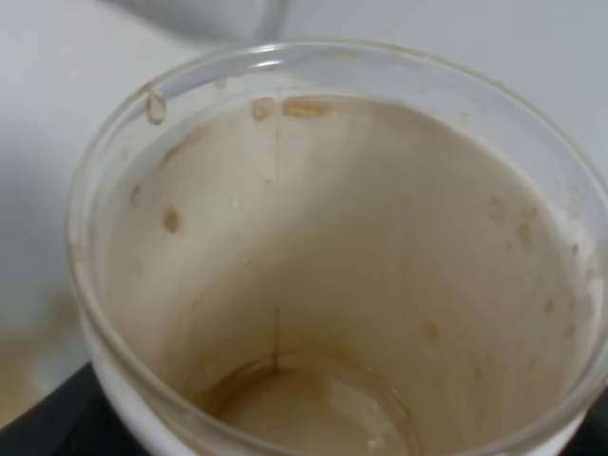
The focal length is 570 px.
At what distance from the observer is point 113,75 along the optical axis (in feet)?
1.109

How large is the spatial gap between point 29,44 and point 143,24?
71 mm

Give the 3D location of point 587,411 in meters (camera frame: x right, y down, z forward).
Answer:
(0.047, 0.030, 0.095)

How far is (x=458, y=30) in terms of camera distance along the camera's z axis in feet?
1.248

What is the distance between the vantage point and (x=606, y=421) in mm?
91

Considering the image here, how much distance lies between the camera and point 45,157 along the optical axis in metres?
0.299

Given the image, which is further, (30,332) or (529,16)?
(529,16)

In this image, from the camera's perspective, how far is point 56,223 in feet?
0.943

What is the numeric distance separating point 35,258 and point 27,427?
0.214 metres

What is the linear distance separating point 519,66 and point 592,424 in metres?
0.345

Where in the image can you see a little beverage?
(313,408)

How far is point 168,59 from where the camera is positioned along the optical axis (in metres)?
0.360

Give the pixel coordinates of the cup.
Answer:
(323, 218)

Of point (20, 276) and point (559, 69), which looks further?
point (559, 69)

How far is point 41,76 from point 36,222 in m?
0.089

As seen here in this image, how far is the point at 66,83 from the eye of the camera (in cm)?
32.2

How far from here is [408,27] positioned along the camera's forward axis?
15.41 inches

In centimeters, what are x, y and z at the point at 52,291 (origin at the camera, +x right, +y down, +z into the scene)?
(-11.8, 2.8, 27.3)

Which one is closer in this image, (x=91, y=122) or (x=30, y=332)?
(x=30, y=332)
